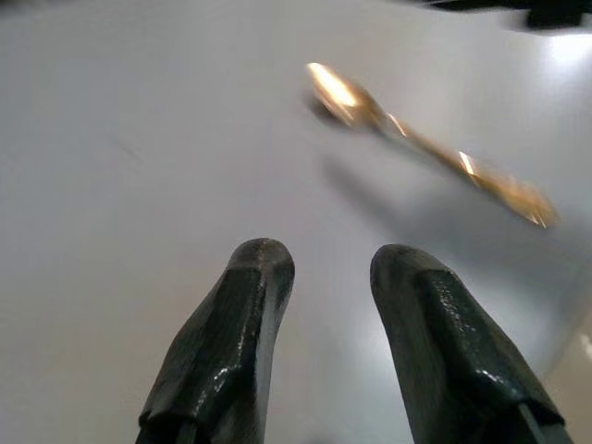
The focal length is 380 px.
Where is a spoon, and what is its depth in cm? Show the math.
Location: (344, 97)
Edge pixels: (313, 81), (555, 223)
Size in pixels = sqrt((555 - 313)^2 + (223 - 81)^2) = 281 px
Real size: about 19.1 cm
Depth = focal length * real size / size in pixels = 380 * 19.1 / 281 = 25.8 cm
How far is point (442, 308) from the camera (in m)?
0.066
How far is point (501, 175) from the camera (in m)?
0.240
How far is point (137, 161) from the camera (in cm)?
26.3
